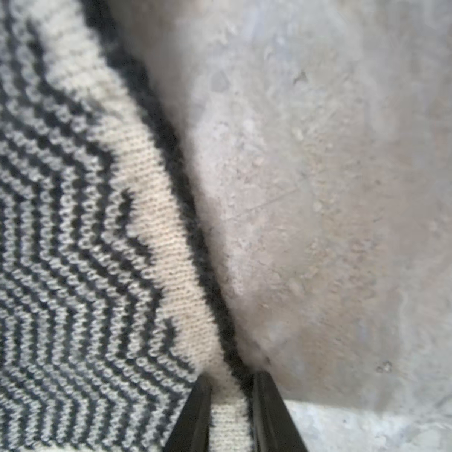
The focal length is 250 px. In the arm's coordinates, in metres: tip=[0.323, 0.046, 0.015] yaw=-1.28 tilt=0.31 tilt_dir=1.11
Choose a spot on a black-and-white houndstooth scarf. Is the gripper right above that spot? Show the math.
Black-and-white houndstooth scarf: pixel (56, 322)
Going straight down, the gripper lands at: (235, 381)
Gap right in the image ≈ -0.067 m
Gap up in the image ≈ 0.020 m
Image right, in the arm's axes = (cos(yaw), sin(yaw)) = (cos(-1.28), sin(-1.28)) = (0.287, -0.958)
Image up, in the arm's axes = (-sin(yaw), cos(yaw)) = (0.958, 0.287)
Move = gap right · image right + gap up · image up = -0.067 · (0.287, -0.958) + 0.020 · (0.958, 0.287) = (0.000, 0.070) m
Goal = tip + move = (0.323, 0.046) + (0.000, 0.070) = (0.323, 0.116) m
Distance to move = √(0.000² + 0.070²) = 0.070 m
Lined up (within 0.02 m)? 0.070 ≥ 0.02, so no
